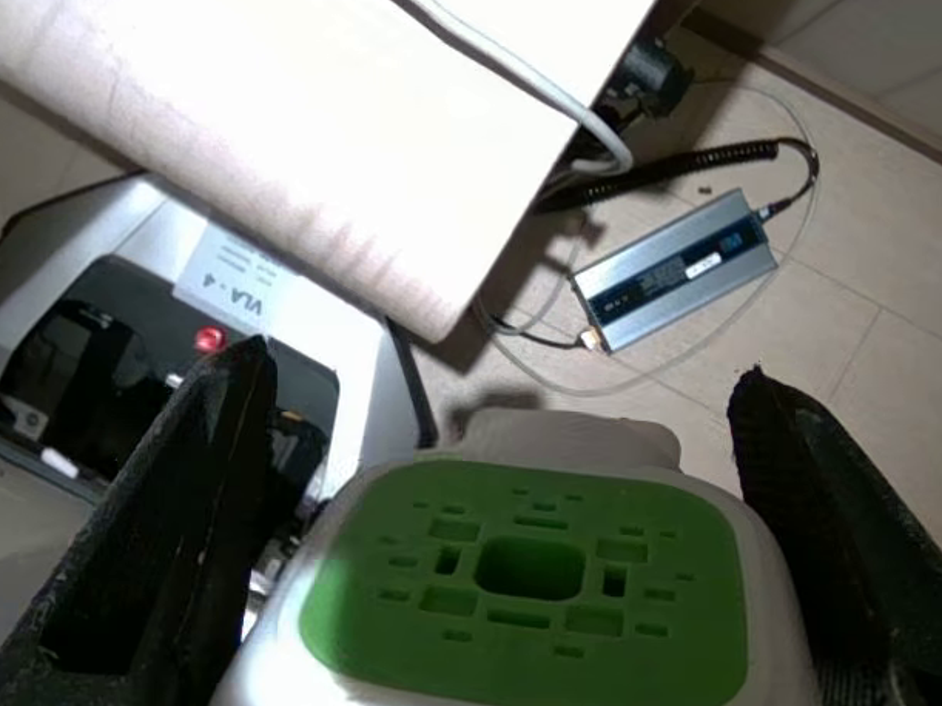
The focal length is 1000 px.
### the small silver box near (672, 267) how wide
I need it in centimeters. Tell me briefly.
Around 9.9 centimeters across.

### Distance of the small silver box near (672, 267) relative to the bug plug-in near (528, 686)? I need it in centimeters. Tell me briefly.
Around 108.8 centimeters.

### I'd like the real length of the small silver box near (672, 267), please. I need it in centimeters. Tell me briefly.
Estimated 21.3 centimeters.

